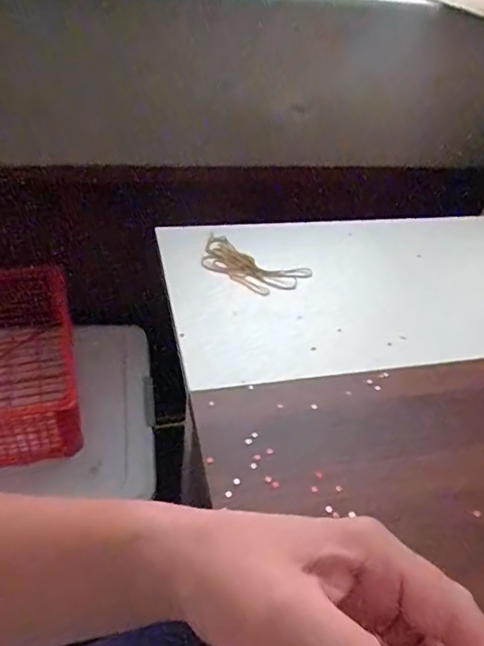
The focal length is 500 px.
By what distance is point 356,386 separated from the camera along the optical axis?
20.10 inches

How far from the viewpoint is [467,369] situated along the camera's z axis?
21.42 inches

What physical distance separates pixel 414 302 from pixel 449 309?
0.138ft

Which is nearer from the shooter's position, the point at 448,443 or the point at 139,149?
the point at 448,443

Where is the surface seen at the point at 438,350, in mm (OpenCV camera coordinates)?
(218, 30, 558)

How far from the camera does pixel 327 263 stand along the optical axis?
2.212ft

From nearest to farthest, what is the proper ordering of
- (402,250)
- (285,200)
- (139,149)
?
(402,250) → (139,149) → (285,200)

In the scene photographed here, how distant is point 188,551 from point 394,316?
0.456 meters

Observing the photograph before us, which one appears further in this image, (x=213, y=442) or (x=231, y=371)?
(x=231, y=371)

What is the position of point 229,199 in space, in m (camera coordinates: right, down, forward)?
(-0.025, -0.250, 1.015)

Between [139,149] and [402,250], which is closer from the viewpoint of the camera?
[402,250]

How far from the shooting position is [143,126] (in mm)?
789

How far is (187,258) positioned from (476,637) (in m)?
0.535

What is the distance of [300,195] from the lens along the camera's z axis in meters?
1.099

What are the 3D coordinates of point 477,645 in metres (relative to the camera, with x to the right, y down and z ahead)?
(0.080, 0.110, 0.171)

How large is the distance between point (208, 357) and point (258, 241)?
0.865 ft

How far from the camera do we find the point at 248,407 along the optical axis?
0.473 meters

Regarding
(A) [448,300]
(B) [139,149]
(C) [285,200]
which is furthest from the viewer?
(C) [285,200]

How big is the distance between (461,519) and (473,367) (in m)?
0.190

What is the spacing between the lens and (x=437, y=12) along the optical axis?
895 millimetres

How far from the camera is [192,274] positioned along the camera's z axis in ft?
2.042

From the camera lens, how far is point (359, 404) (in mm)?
493

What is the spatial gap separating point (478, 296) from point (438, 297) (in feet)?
0.202
